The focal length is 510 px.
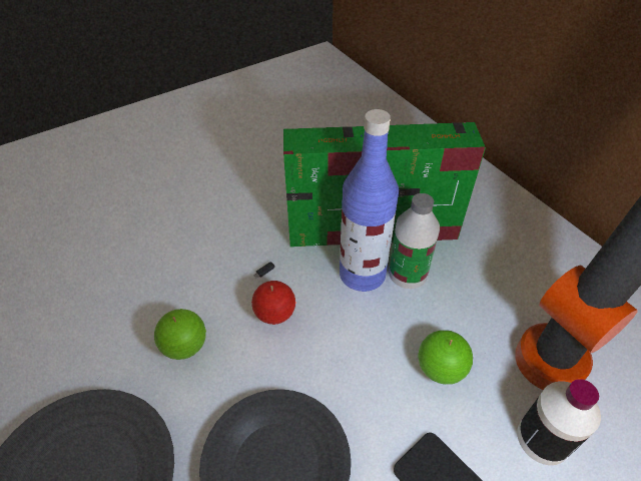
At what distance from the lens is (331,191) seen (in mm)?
777

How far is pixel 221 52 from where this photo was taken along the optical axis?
8.836 ft

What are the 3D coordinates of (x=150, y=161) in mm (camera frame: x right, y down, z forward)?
(-339, -157, 1018)

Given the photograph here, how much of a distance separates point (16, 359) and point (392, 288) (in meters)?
0.563

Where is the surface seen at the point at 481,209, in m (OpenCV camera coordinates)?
(0.292, -0.056, 0.926)

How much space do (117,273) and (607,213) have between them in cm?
82.2

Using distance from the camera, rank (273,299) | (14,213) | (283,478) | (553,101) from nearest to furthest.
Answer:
1. (283,478)
2. (273,299)
3. (553,101)
4. (14,213)

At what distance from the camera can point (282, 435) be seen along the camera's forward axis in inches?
25.67

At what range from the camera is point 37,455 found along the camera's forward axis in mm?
633

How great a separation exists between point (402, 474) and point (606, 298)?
1.032ft

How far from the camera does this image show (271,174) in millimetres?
991

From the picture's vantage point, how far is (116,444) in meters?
0.645

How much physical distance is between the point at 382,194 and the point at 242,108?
59.0 cm

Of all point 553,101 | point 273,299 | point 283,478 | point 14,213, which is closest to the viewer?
point 283,478

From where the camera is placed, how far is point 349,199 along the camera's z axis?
67.7 cm

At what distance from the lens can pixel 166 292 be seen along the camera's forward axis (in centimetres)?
80.6

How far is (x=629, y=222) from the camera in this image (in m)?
0.533

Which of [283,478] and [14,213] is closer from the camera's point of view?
[283,478]

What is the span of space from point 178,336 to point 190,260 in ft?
0.632

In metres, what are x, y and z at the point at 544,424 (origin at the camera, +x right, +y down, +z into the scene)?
(0.256, 0.210, 0.582)

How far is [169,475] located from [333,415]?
0.208 meters

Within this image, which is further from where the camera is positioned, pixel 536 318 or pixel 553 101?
pixel 553 101

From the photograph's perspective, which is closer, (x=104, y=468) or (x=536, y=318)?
(x=104, y=468)
